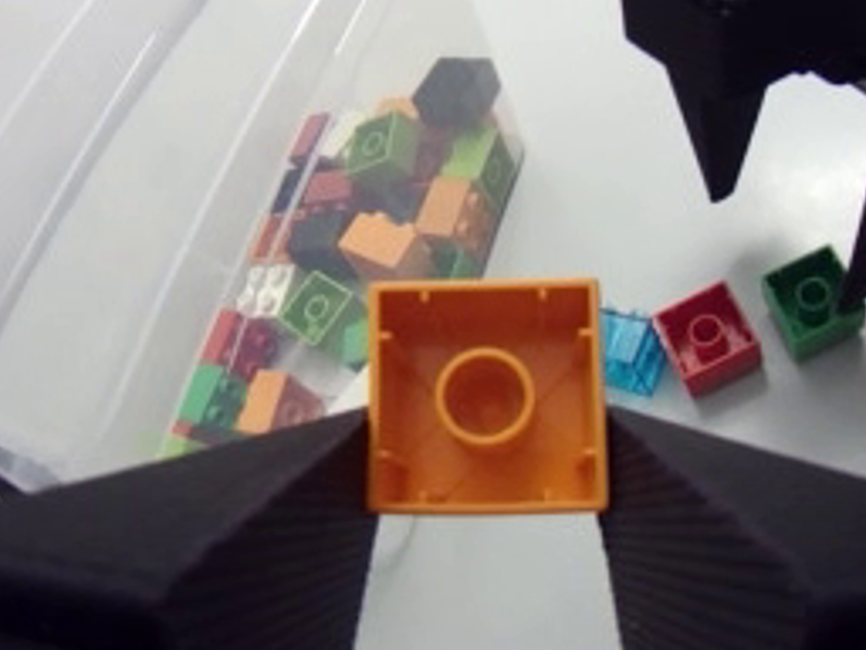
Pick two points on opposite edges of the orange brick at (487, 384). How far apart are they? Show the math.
Real span ≈ 3.2 cm
Opposite edges: (487, 282), (487, 512)
Span in pixels = 512 − 282 = 230 px
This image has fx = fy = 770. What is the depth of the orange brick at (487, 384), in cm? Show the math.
Depth = focal length × real span / span in pixels = 770 × 3.2 / 230 = 10.7 cm
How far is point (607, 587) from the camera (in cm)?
25.9
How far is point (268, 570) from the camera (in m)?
0.059
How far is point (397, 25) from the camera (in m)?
0.281
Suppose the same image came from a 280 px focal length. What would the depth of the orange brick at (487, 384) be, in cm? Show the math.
Depth = focal length × real span / span in pixels = 280 × 3.2 / 230 = 3.9 cm
